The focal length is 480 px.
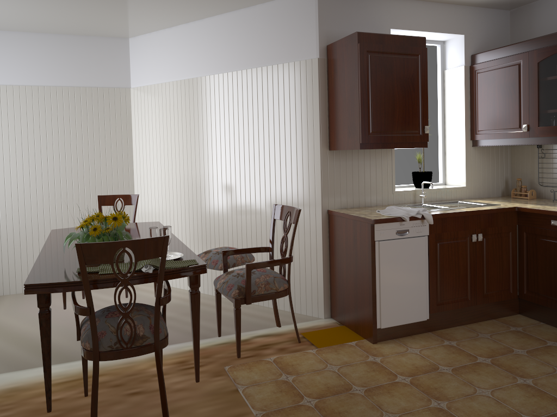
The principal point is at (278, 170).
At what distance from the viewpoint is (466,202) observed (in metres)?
3.79

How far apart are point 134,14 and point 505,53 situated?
301 centimetres

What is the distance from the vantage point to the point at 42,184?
180 inches

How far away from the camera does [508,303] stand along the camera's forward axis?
3527mm

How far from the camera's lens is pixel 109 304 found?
4.10 meters

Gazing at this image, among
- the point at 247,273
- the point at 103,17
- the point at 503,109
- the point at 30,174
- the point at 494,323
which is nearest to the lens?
the point at 247,273

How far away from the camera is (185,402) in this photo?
2.45m

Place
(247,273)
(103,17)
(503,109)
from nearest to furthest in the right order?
1. (247,273)
2. (503,109)
3. (103,17)

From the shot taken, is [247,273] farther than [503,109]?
No

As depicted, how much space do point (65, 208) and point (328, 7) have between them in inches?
122

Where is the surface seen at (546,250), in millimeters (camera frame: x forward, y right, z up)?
(3311, 1845, -551)

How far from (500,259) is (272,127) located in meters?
1.95

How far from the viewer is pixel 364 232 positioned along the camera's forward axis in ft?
10.3

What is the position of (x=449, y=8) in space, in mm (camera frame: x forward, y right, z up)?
(3978, 1415, 1340)

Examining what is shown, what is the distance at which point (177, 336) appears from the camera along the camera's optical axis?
3.33 meters

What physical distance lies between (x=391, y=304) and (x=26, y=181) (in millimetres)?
3488

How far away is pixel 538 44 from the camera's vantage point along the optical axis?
3.46 meters

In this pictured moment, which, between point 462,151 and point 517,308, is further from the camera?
point 462,151

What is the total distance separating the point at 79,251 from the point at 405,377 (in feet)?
6.12

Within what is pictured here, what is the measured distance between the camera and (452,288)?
331 centimetres

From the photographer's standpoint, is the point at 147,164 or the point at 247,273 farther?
the point at 147,164

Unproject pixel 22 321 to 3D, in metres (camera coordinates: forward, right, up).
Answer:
(3.74, -2.00, -1.18)

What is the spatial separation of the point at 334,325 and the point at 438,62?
8.07 ft
